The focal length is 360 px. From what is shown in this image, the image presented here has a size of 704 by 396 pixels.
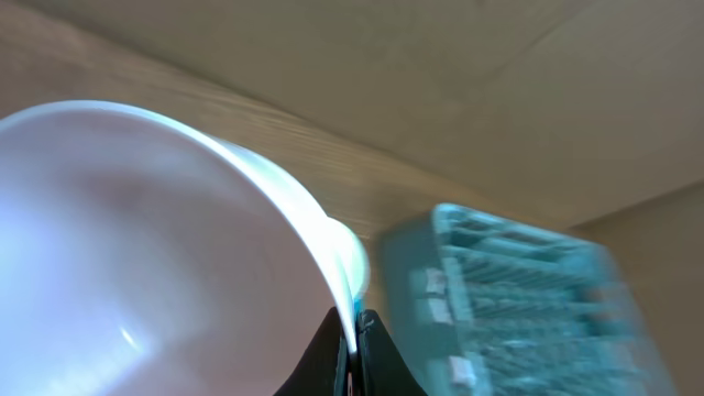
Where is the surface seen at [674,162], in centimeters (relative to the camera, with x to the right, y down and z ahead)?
(59.9, -6.8, 65.9)

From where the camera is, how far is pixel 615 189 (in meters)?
0.734

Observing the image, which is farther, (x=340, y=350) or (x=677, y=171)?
(x=677, y=171)

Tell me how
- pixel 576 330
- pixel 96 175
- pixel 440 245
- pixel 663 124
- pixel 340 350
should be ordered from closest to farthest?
pixel 340 350 < pixel 96 175 < pixel 440 245 < pixel 663 124 < pixel 576 330

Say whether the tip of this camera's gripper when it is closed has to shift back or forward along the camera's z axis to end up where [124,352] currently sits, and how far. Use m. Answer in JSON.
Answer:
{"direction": "forward", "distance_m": 0.026}

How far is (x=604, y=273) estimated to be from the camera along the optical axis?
667 mm

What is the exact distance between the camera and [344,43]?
379 millimetres

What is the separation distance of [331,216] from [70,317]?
331 millimetres

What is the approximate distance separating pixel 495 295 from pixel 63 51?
603mm

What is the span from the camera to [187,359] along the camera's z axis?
128 mm

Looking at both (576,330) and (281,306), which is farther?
(576,330)

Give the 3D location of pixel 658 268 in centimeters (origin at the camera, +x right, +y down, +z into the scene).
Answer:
(69.4, 16.0, 80.5)

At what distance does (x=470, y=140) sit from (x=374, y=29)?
258 mm

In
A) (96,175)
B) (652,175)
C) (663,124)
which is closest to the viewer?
(96,175)

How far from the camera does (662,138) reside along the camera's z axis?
22.95 inches

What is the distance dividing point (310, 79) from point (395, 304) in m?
0.283

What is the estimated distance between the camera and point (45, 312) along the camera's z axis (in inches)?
4.38

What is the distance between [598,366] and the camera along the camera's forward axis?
633mm

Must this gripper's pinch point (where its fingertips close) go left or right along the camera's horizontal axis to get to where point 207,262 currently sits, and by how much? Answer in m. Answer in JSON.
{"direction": "left", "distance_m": 0.053}

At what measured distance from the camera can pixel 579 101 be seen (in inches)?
19.40

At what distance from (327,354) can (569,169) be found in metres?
0.715

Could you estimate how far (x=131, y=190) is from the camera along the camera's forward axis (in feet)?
0.392

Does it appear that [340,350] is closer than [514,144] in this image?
Yes

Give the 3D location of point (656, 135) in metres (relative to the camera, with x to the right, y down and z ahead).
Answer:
(0.495, -0.103, 0.578)

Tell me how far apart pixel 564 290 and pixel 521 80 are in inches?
17.54

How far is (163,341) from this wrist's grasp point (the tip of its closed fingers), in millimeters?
76

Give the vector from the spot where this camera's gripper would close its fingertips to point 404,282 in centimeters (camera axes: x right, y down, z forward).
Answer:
(6.0, 6.4, 32.5)
